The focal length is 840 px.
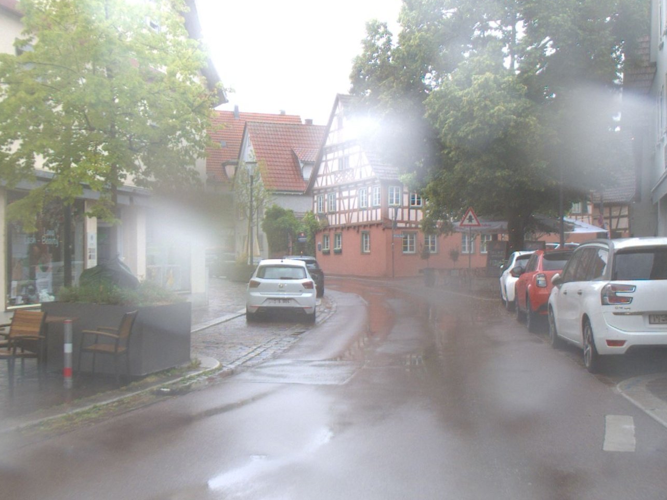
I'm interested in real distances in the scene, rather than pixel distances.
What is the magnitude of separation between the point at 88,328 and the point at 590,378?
601 cm

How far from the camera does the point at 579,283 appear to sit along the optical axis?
38.6 ft

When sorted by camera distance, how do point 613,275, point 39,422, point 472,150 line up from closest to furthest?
1. point 39,422
2. point 613,275
3. point 472,150

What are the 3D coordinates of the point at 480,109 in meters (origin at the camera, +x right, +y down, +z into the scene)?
(4.12, -3.76, 23.78)

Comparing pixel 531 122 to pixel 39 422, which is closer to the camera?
pixel 39 422

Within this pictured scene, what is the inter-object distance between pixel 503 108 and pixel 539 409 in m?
16.3

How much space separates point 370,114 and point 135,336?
1952cm

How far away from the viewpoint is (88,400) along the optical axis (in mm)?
9339

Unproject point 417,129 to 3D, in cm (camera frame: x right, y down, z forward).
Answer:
(321, -444, 3245)

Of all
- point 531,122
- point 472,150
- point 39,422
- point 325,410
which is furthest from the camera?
point 472,150

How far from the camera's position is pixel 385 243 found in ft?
161

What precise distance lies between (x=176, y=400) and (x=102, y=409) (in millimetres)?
796

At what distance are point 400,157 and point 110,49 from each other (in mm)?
22225

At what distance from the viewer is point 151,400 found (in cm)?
929

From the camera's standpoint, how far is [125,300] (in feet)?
33.2

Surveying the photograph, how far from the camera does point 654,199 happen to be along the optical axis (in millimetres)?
30749

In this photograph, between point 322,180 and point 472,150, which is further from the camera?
point 322,180

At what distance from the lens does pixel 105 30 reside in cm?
989

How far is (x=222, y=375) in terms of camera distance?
1161 cm

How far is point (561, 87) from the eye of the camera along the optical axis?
25768mm

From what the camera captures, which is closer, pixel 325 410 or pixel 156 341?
pixel 325 410

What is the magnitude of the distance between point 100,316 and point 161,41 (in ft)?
13.6

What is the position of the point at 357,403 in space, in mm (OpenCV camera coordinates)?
(257, 1550, 8925)
